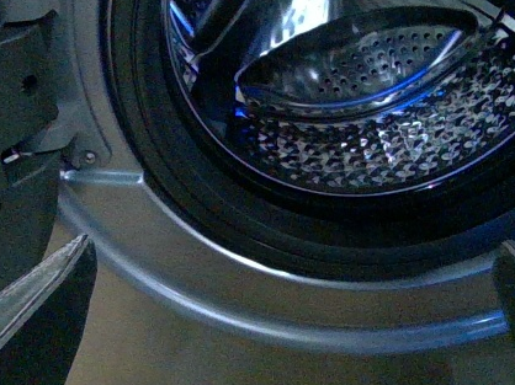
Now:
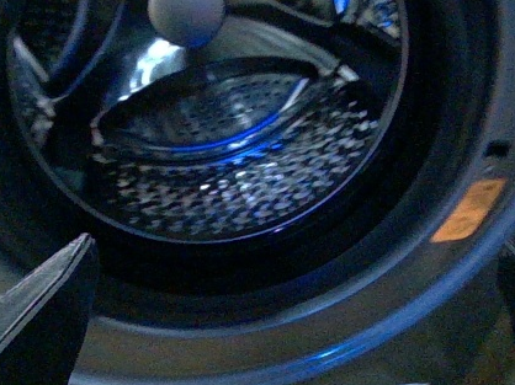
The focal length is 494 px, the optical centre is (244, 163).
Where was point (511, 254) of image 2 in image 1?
on the gripper
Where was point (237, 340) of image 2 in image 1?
[373, 296]
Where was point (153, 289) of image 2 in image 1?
[291, 237]
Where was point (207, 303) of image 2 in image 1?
[344, 256]
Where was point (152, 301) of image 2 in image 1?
[289, 249]
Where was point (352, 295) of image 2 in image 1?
hidden
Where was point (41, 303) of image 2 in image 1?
on the gripper
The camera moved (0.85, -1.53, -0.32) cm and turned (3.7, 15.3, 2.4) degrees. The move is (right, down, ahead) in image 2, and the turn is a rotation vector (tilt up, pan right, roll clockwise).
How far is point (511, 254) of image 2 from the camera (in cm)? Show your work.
Match in image 1: it moves with the camera, so can't triangulate
Depth ≈ 9.4 cm
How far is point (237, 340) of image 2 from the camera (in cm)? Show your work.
Match in image 1: (373, 296)
Lens distortion: small
Corrected for the turn = (373, 296) rotated by (-3.7, -15.3, -2.4) degrees = (245, 323)
Shift in y = 323 − 340 = -17 px
Pixels from centre = 323 − 163 = 160 px
Depth = (focal length × move down − pixels from centre × move ahead) ÷ shift = (494 × (-1.53) − 160 × (-0.32)) ÷ (-17) = (-755.82 − (-51.2)) ÷ (-17) = -704.62 ÷ (-17) = 41.4 cm
